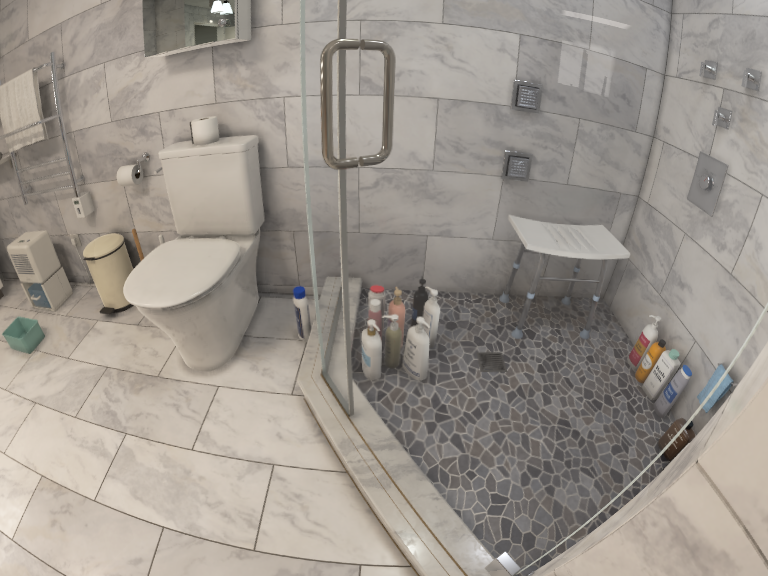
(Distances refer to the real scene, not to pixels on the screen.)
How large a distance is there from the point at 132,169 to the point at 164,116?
0.29 meters

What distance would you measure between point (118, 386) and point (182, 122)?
3.874 feet

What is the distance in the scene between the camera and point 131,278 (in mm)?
1124

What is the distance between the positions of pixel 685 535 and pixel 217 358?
59.41 inches

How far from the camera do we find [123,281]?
161.9 centimetres

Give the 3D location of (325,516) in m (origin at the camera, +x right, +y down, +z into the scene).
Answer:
(-0.172, 0.673, 0.938)

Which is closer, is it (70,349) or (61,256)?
(70,349)

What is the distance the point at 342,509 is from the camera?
0.96 metres

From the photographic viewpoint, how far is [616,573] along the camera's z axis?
253mm

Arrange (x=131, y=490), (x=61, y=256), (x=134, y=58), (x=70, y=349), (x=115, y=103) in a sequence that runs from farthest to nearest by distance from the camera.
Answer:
(x=61, y=256) → (x=70, y=349) → (x=115, y=103) → (x=134, y=58) → (x=131, y=490)

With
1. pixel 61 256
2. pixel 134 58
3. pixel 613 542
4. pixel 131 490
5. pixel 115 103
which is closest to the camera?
pixel 613 542

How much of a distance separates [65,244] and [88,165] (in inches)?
25.43

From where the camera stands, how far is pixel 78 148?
138.2 centimetres

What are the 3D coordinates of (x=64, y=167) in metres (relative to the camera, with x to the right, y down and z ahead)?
(-1.774, -0.669, 1.434)

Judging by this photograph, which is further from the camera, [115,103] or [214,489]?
[115,103]

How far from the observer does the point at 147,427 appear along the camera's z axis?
1.12 metres

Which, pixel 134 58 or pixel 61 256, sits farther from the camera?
pixel 61 256

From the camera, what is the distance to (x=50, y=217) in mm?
1606

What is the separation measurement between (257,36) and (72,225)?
5.163ft

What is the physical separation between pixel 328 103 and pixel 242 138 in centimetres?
98.7

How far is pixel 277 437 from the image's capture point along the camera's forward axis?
3.813ft

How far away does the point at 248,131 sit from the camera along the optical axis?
138.9 cm

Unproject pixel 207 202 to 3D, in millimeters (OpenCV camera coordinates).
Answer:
(-732, -354, 1387)
